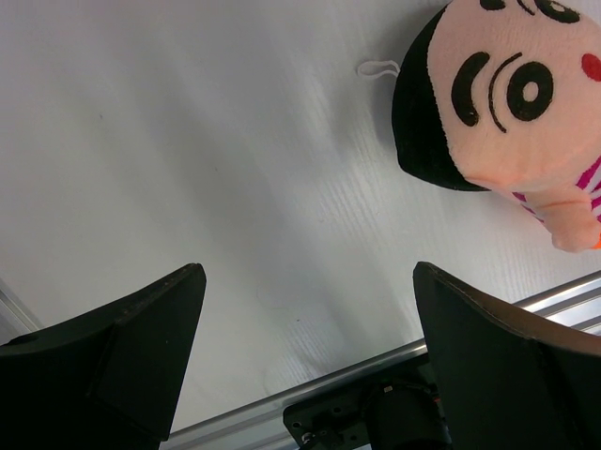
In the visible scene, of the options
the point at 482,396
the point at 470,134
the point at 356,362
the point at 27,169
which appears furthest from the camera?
the point at 356,362

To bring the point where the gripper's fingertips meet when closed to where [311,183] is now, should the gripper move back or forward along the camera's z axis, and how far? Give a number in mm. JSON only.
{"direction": "forward", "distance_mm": 105}

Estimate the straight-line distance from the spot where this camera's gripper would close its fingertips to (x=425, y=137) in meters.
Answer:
0.09

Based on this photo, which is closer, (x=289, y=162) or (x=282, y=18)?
(x=282, y=18)

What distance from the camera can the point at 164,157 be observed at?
0.796 ft

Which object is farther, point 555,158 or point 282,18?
point 282,18

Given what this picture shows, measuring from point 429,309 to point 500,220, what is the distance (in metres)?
0.18

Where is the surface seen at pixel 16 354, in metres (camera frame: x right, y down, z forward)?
(-0.045, 0.020, 0.056)

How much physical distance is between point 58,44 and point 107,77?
0.100ft

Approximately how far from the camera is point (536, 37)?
15.2cm

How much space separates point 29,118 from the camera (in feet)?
0.75

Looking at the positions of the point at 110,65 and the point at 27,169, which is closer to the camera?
the point at 110,65

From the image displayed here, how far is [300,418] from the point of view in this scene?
331mm

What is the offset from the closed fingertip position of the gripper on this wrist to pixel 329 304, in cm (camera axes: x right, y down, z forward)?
(1.8, 4.4, 14.5)

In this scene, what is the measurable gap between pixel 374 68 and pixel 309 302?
0.578 ft

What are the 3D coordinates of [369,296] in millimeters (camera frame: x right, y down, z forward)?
(51, 57, 293)

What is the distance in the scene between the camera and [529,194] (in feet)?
0.67

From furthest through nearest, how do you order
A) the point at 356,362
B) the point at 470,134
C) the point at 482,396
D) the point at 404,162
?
the point at 356,362 > the point at 404,162 > the point at 470,134 > the point at 482,396

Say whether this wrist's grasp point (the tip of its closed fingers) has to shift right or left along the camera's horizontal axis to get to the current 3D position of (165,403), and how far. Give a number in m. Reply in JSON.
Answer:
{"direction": "left", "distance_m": 0.043}

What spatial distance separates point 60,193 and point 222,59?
14.4 centimetres

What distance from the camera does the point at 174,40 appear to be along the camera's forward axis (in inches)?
8.49

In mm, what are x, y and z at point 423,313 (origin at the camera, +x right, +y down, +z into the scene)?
(44, 33, 135)

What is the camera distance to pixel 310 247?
0.27 meters

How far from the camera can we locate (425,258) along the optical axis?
11.07 inches

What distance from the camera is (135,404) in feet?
0.30

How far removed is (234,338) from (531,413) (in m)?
0.26

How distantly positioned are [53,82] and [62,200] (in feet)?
0.25
